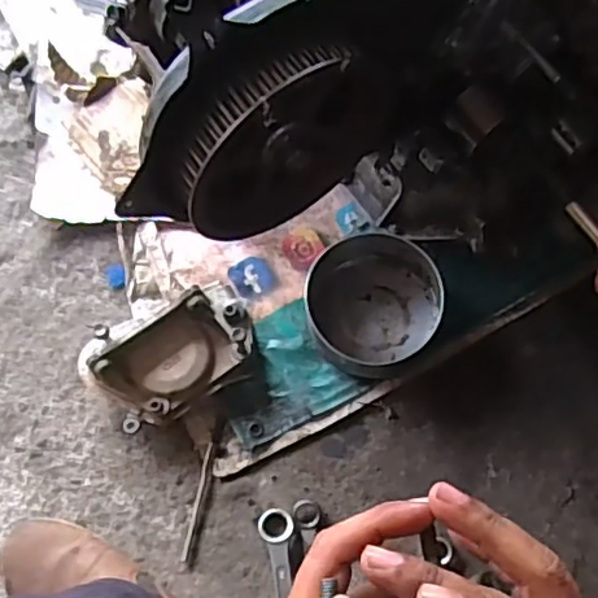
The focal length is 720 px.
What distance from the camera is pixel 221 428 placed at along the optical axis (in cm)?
75.7

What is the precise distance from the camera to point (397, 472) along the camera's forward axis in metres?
0.732

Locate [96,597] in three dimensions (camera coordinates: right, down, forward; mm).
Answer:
(-158, 234, 565)

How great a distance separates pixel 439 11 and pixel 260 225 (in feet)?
0.565

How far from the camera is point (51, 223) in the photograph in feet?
2.785

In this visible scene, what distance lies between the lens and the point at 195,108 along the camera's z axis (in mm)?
333

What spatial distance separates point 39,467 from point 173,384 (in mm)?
172

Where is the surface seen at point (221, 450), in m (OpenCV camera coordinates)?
(-0.081, 0.159, 0.752)

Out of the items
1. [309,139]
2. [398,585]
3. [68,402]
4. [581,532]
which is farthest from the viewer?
[68,402]

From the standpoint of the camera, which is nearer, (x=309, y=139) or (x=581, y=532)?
(x=309, y=139)

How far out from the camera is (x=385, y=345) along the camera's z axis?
782mm

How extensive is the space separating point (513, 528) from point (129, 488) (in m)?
0.550

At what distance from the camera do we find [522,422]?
29.56 inches

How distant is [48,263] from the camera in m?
0.838

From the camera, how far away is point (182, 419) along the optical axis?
0.764 meters

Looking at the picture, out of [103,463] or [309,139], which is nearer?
[309,139]

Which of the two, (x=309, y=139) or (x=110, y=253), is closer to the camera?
(x=309, y=139)

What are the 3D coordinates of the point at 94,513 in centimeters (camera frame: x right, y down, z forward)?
(-20.9, 21.9, 74.4)

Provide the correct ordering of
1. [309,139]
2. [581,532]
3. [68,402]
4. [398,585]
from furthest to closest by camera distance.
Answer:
[68,402] → [581,532] → [309,139] → [398,585]

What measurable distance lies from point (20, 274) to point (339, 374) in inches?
14.61

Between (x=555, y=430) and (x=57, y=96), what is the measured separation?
2.185 ft

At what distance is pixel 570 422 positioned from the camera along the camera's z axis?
742 mm

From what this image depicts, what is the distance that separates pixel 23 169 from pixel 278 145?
588 mm
